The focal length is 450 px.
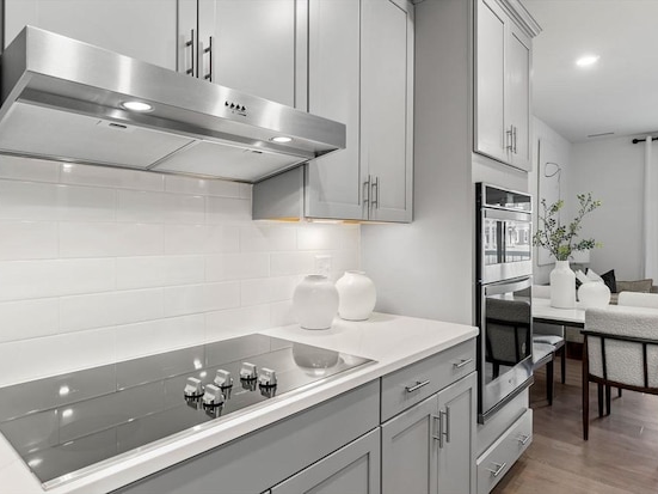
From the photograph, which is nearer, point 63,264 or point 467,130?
point 63,264

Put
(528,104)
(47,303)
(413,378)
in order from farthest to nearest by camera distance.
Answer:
(528,104) → (413,378) → (47,303)

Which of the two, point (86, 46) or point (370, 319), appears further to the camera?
point (370, 319)

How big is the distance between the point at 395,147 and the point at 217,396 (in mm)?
1451

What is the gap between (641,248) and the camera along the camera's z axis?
20.4 ft

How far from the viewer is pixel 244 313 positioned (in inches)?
71.9

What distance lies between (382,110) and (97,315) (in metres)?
1.43

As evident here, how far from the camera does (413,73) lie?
2.22 m

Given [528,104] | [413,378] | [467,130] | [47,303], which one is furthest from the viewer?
[528,104]

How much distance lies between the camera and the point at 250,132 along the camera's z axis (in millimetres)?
1281

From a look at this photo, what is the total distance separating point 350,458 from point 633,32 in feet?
11.7

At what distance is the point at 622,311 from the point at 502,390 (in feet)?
4.94

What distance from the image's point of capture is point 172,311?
61.8 inches

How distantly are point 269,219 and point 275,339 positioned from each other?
0.48m

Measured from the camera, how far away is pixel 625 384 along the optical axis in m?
3.06

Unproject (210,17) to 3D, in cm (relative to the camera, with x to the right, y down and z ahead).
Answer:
(-34, -66, 127)

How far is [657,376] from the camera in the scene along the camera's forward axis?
2928 mm

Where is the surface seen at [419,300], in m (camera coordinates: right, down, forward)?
(0.44, 0.26, 2.22)

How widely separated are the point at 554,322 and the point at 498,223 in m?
1.42

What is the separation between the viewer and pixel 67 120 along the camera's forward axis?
39.7 inches

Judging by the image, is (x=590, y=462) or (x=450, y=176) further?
(x=590, y=462)

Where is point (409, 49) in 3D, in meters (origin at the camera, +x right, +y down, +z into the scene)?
(0.38, -0.95, 2.18)

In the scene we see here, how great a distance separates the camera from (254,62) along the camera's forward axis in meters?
1.41
